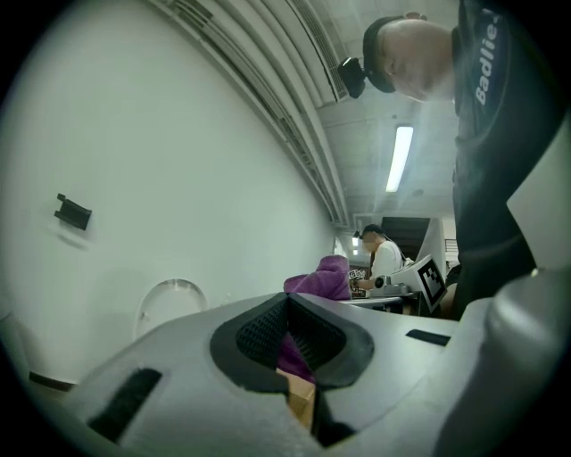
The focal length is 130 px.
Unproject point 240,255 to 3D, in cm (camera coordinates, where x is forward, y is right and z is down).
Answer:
(107.6, -38.9, 23.0)

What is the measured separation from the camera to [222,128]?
836 mm

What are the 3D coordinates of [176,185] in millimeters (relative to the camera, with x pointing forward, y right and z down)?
(628, -638, -247)

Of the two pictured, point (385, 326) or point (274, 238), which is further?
point (274, 238)

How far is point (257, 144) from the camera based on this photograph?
1.17 metres

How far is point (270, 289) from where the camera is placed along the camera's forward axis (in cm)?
143.5

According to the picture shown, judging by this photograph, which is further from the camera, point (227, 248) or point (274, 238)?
point (274, 238)

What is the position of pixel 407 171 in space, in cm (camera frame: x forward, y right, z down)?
(164.2, 191.6, -90.1)

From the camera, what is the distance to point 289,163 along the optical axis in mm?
1693

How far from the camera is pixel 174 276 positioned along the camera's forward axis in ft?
2.06

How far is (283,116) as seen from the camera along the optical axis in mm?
1232

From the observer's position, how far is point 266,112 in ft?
3.59

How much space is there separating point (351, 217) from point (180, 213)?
3403 mm

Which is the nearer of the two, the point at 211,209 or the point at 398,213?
the point at 211,209

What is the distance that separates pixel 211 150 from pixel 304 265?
2.04m

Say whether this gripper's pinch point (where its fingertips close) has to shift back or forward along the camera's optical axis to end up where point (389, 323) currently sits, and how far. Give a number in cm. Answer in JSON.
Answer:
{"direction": "back", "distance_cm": 5.9}

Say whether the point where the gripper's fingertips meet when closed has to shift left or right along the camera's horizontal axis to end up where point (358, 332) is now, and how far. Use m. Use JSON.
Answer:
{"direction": "right", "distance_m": 0.026}

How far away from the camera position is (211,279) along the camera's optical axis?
84.4 cm

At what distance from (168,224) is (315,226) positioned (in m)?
2.30

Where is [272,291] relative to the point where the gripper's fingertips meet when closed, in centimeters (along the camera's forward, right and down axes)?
(135.3, -17.7, 67.6)

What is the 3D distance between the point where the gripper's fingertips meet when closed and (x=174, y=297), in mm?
674

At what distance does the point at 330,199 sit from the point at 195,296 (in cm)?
257.4

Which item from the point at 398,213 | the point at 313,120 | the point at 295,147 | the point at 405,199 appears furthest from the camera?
the point at 398,213

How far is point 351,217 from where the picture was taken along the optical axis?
321.4 cm

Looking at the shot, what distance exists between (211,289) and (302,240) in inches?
58.32

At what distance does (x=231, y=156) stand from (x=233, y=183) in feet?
0.71

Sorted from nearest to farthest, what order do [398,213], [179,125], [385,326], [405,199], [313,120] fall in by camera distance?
[385,326] < [179,125] < [313,120] < [405,199] < [398,213]
